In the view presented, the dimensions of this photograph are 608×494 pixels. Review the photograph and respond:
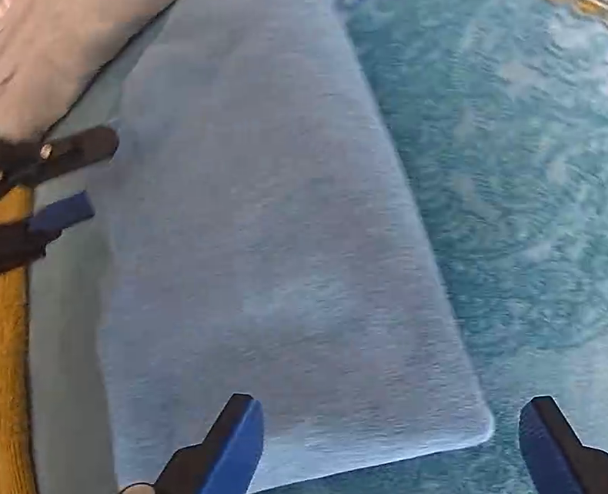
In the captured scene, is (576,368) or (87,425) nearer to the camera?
(576,368)

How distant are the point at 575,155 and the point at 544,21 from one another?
0.066 metres

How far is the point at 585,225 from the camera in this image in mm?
132

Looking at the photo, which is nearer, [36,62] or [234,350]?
[234,350]

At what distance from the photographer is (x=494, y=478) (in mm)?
130

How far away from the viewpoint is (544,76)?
0.154 metres

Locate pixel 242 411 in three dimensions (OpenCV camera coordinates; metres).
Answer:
(-0.015, 0.036, 0.101)

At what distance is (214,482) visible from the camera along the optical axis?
81 millimetres

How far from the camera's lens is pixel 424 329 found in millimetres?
141

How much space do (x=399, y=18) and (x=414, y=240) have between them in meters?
0.116

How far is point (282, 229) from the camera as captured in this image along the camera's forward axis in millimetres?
175

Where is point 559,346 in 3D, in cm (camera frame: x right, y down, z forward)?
(7.8, 3.0, 12.7)

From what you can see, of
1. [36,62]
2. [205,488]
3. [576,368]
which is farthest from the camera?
[36,62]

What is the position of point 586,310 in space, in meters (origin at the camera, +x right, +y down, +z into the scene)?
(0.086, 0.019, 0.125)

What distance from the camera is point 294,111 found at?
188 millimetres

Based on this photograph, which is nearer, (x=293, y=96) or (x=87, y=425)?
(x=293, y=96)

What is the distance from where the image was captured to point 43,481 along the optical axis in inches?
12.27

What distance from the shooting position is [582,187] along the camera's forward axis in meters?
0.135

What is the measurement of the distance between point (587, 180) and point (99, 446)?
0.979ft

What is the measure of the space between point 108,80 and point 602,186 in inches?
15.87

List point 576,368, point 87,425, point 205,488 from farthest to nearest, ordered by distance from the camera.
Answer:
point 87,425
point 576,368
point 205,488
